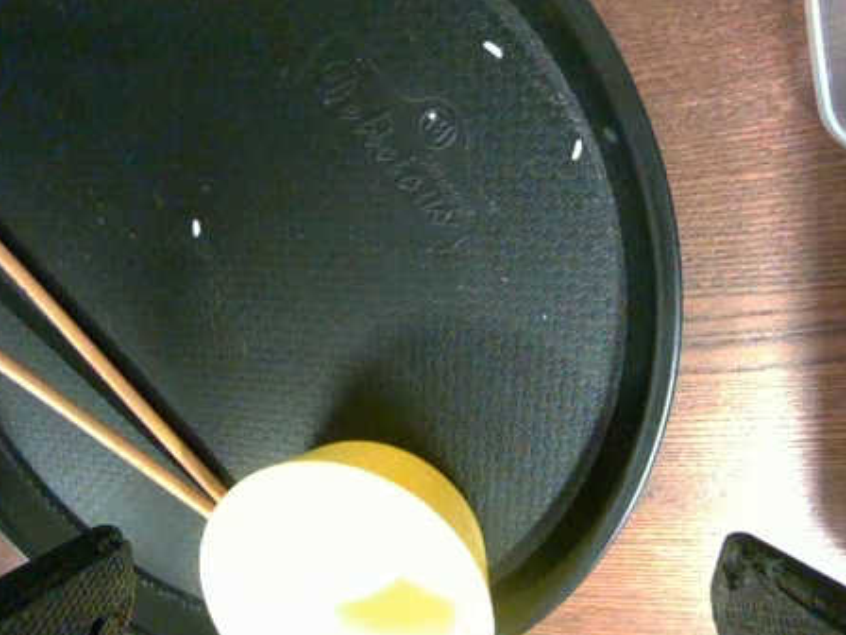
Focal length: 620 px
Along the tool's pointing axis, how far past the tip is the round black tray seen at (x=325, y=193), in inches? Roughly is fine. 7
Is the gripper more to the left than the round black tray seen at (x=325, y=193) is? No
